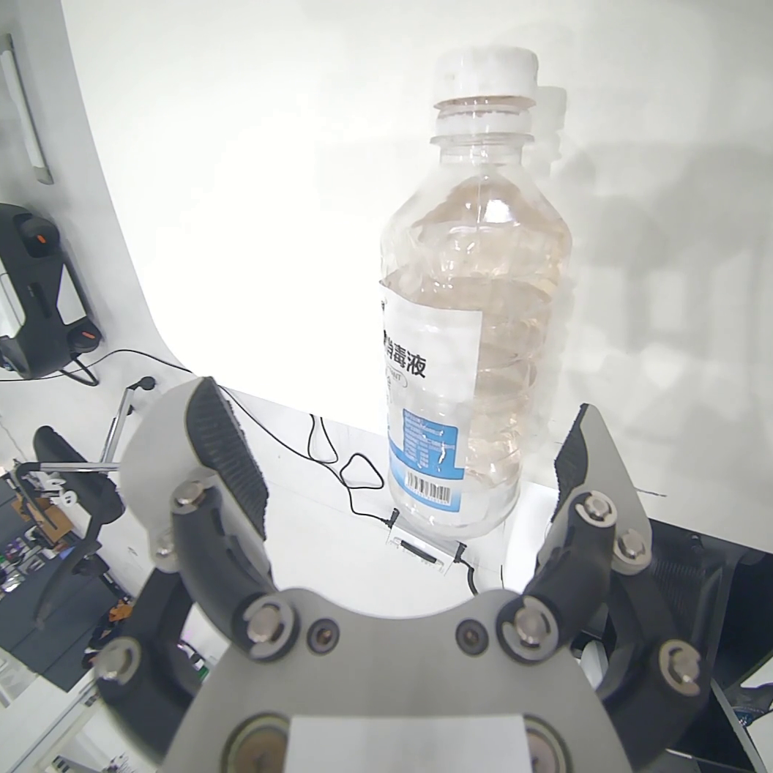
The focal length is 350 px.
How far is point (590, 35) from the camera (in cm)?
10.4
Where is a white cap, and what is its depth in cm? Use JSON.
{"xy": [487, 71], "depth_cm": 8.0}
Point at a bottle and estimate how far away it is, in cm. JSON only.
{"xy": [473, 253], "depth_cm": 9.7}
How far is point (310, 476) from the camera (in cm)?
136.4
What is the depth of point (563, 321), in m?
0.154
